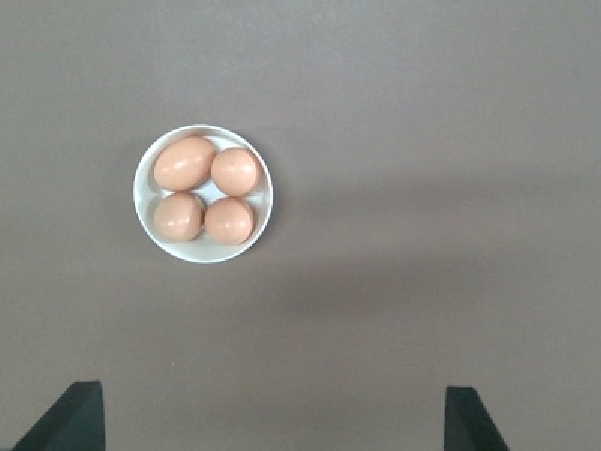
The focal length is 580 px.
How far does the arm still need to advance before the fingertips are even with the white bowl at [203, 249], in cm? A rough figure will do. ~34cm
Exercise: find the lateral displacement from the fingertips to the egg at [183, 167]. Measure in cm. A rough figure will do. left 10cm
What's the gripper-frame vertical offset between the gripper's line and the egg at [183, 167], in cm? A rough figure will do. up 4cm
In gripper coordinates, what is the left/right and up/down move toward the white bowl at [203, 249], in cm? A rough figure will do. left 9cm / down 3cm
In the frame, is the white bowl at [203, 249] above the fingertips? yes
